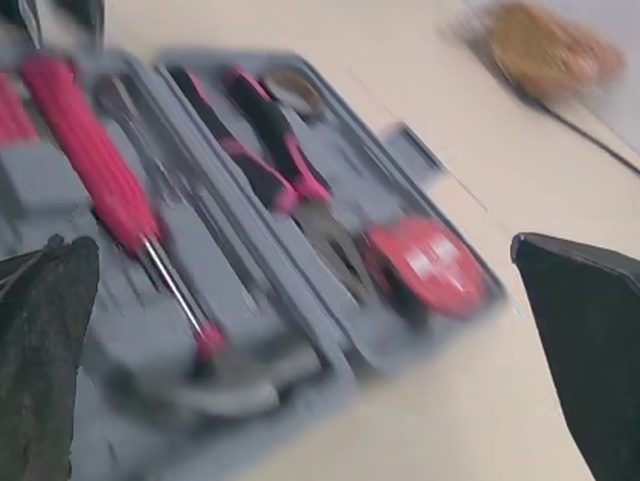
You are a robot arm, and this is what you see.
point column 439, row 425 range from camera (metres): 0.263
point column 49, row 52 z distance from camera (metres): 0.251
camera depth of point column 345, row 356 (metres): 0.239
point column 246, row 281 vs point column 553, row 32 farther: point column 553, row 32
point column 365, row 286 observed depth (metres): 0.270
